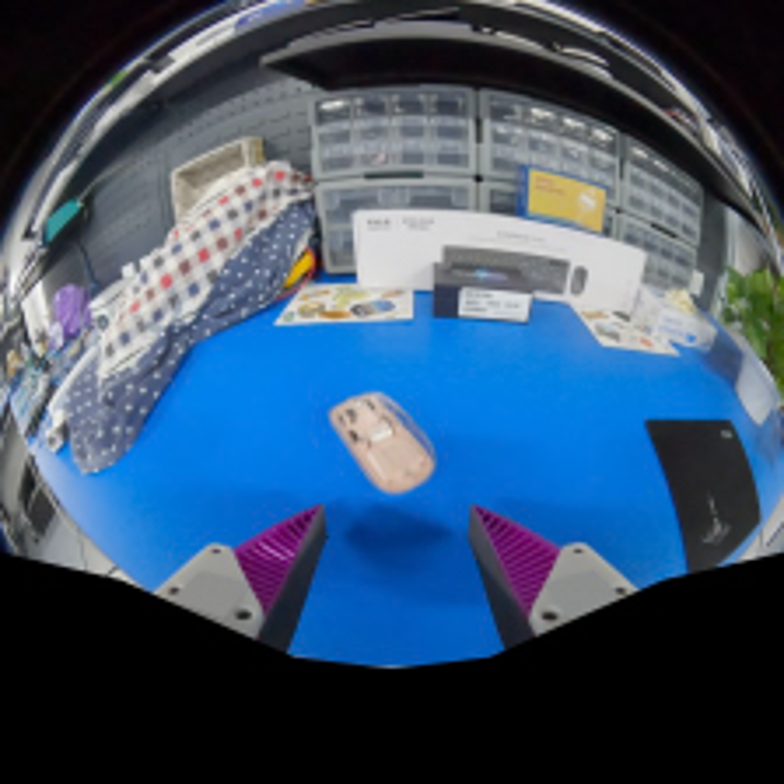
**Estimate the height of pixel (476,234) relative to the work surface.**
10.9 cm

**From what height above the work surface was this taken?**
21.1 cm

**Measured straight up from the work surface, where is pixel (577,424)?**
0.0 cm

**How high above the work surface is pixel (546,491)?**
0.0 cm

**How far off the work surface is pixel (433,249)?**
7.9 cm

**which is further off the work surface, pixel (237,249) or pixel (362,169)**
pixel (362,169)

